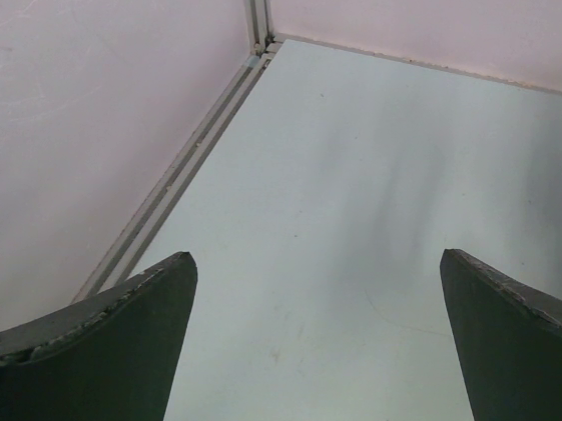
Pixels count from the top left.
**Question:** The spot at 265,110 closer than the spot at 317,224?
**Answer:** no

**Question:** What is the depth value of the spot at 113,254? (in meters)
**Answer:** 0.521m

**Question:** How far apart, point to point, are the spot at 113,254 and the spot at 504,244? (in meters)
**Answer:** 0.440m

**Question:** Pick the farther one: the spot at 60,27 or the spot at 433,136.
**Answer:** the spot at 433,136

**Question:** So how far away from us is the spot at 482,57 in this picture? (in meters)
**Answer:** 0.597m

